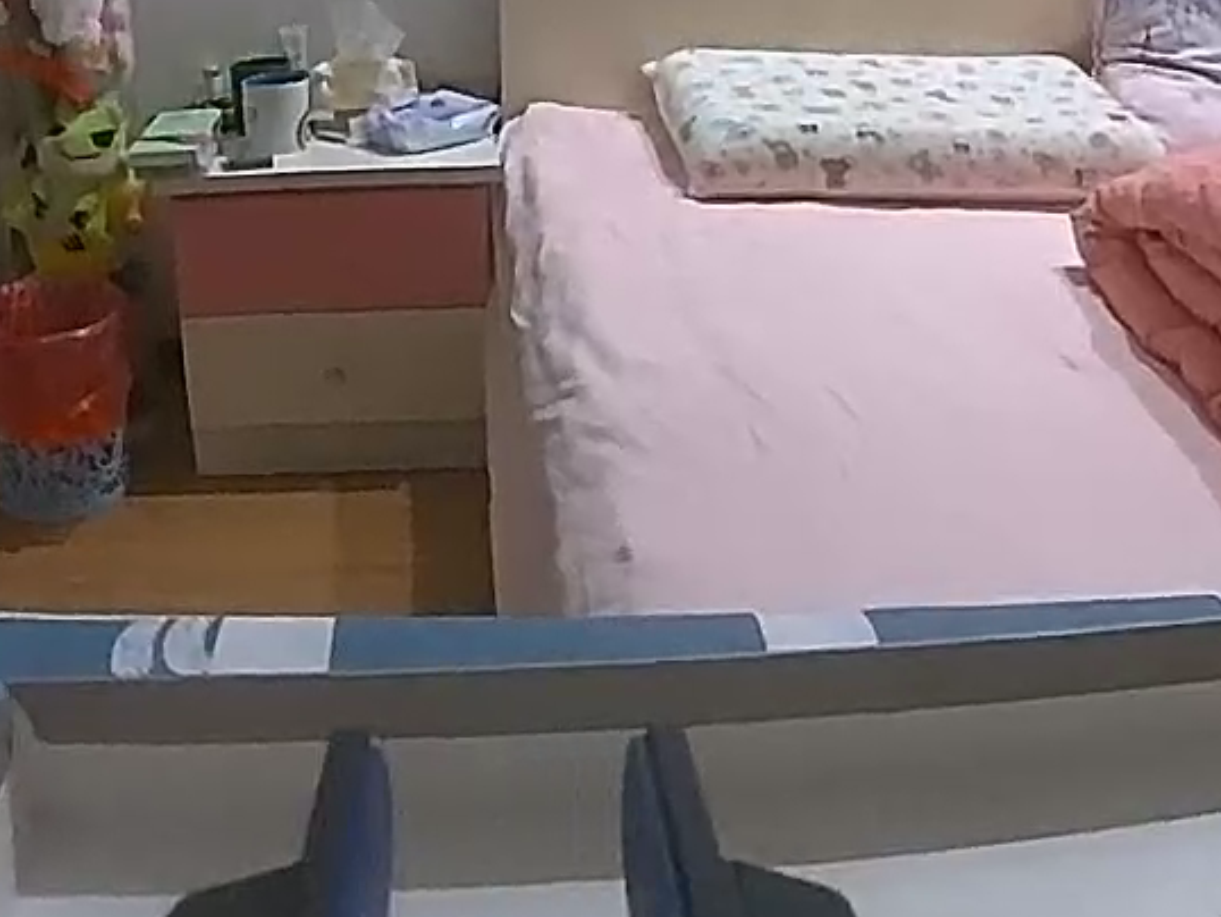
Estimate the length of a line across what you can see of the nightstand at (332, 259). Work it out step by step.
Physical size ≈ 46.2 cm
Edge pixels: (328, 143), (341, 470)
Apparent size = √((341 - 328)² + (470 - 143)²) = 327 px
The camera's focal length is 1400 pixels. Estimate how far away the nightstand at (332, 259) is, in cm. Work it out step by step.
Depth = focal length · physical size / apparent size = 1400 · 46.2 / 327 = 197.8 cm
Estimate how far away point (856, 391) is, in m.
1.21
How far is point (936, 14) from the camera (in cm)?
200.4
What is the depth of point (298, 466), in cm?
197.6
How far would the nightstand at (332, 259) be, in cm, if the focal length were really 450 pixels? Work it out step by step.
Depth = focal length · physical size / apparent size = 450 · 46.2 / 327 = 63.6 cm
